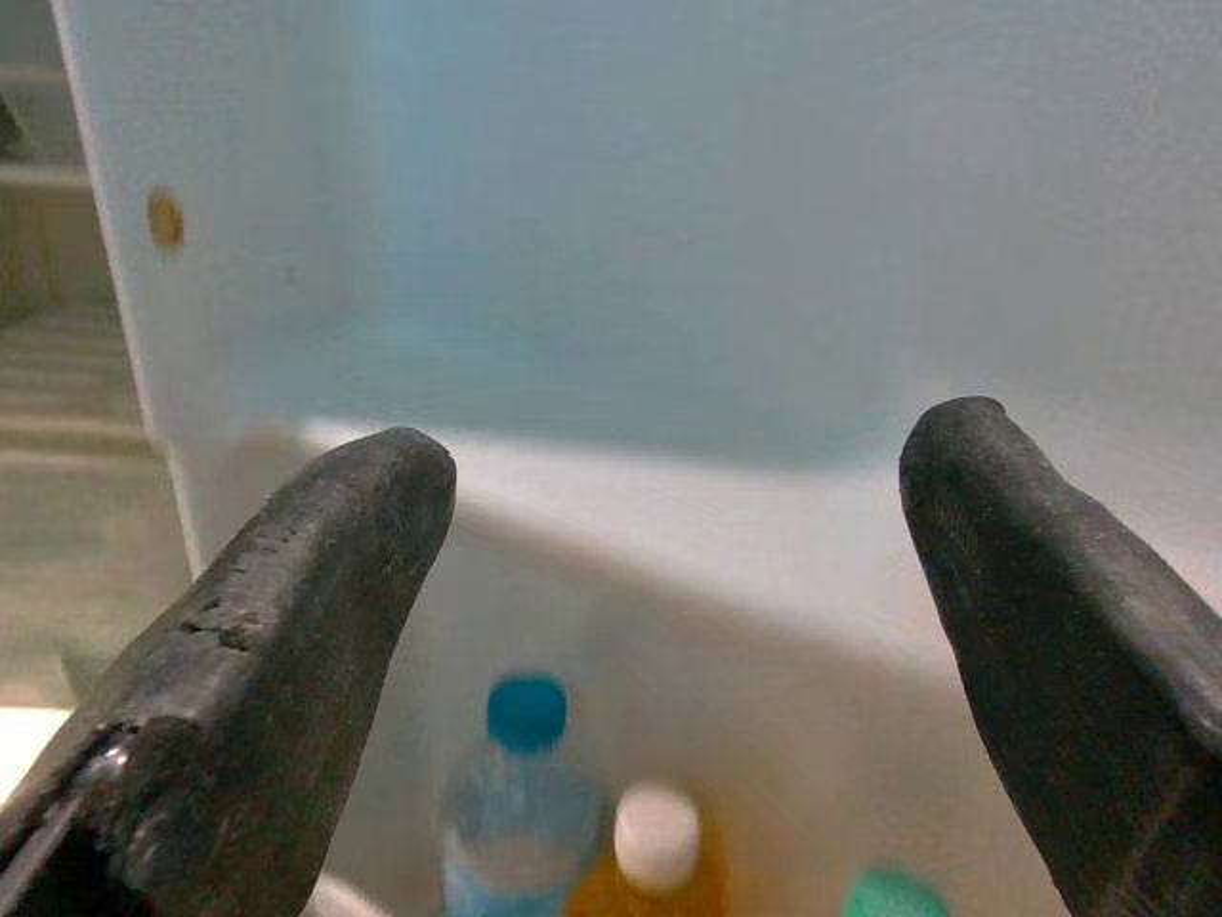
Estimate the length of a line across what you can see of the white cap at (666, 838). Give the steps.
Actual size ≈ 2.9 cm
Edge pixels: (613, 838), (699, 838)
Apparent size = 699 - 613 = 86 px
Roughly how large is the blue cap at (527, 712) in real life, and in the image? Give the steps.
Actual size ≈ 2.9 cm
Edge pixels: (487, 712), (566, 712)
Apparent size = 566 - 487 = 79 px
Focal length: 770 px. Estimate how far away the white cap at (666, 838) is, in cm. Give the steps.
Depth = focal length * actual size / apparent size = 770 * 2.9 / 86 = 26.0 cm
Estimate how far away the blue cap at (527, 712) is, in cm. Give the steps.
Depth = focal length * actual size / apparent size = 770 * 2.9 / 79 = 28.3 cm
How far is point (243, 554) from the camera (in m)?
0.067
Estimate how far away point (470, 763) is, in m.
0.295
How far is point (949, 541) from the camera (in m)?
0.087
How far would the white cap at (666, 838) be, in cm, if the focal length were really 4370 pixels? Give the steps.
Depth = focal length * actual size / apparent size = 4370 * 2.9 / 86 = 147.4 cm
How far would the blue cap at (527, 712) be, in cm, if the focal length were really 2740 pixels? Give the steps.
Depth = focal length * actual size / apparent size = 2740 * 2.9 / 79 = 100.6 cm
